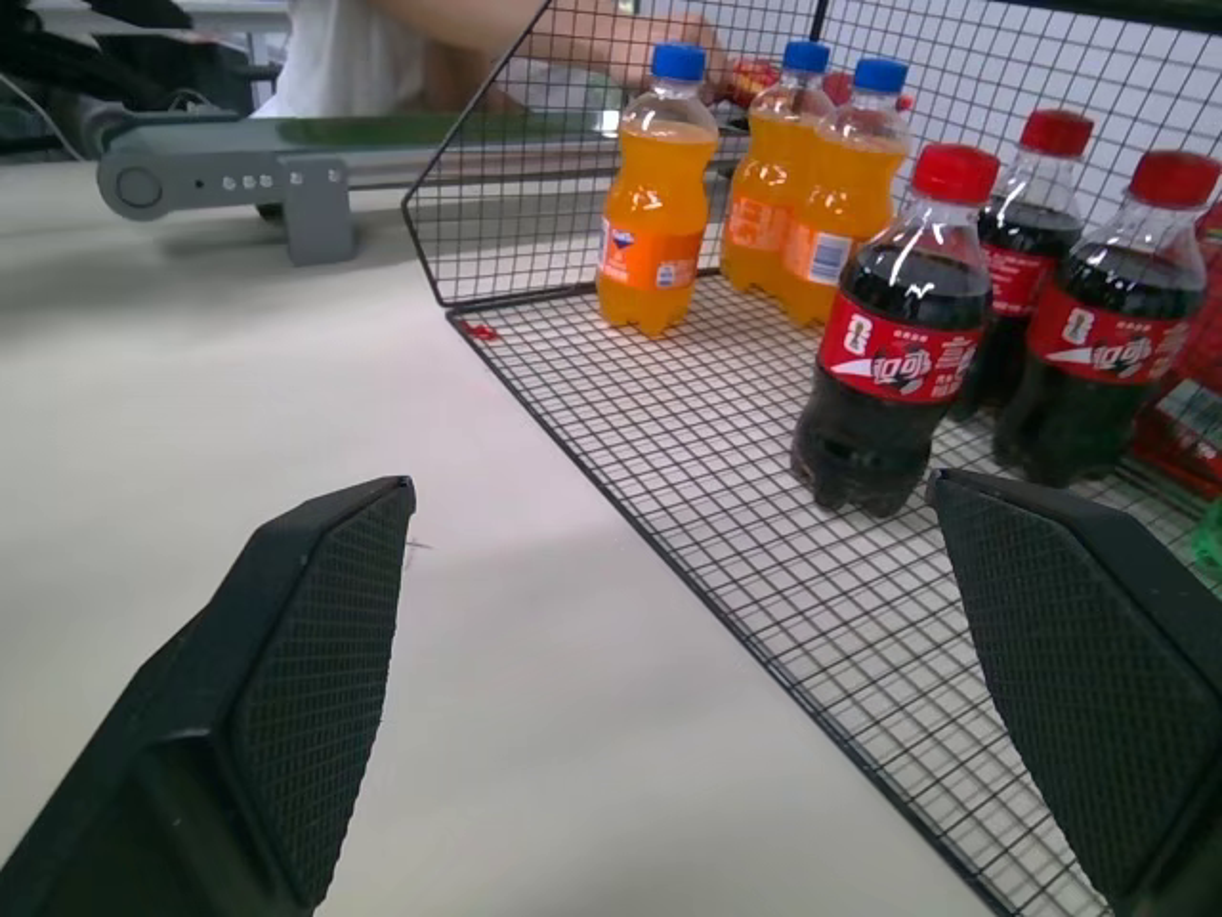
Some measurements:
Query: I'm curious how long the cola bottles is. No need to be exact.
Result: 16cm
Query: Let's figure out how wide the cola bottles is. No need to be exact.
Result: 7cm
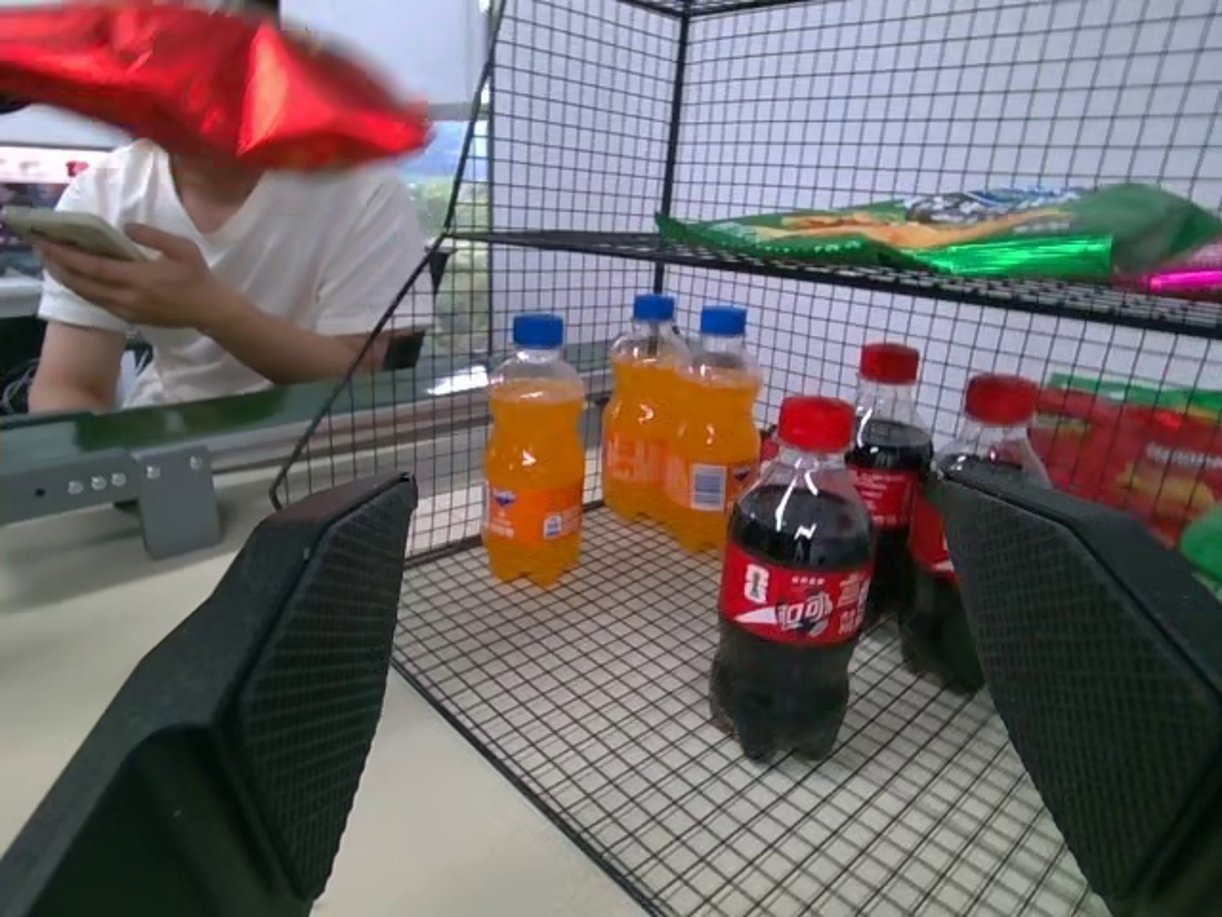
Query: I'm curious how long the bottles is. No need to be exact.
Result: 16cm
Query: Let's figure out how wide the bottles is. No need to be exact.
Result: 7cm
